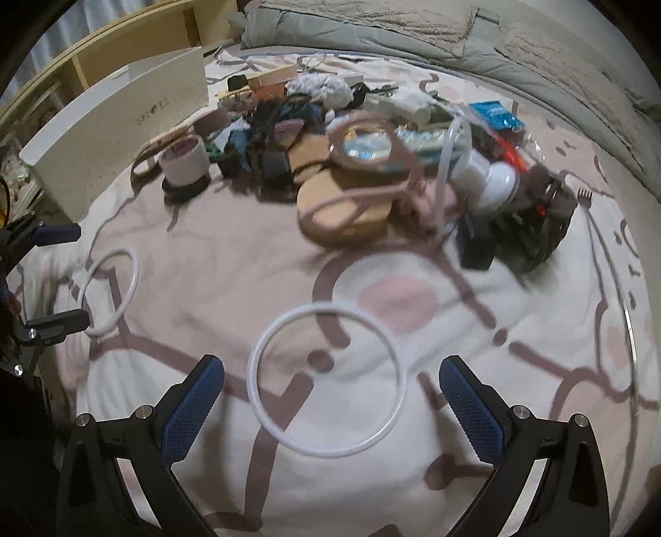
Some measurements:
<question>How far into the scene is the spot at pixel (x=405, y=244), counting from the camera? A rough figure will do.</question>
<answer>About 17 centimetres from the camera.</answer>
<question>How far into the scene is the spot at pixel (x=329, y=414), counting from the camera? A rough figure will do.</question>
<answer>About 12 centimetres from the camera.</answer>
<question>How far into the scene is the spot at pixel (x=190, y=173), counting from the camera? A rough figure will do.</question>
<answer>About 17 centimetres from the camera.</answer>
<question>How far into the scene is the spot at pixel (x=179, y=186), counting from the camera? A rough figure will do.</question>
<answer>About 18 centimetres from the camera.</answer>
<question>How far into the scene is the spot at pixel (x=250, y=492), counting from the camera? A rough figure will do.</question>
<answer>About 10 centimetres from the camera.</answer>
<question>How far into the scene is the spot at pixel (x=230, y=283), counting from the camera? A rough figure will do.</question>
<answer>About 16 centimetres from the camera.</answer>
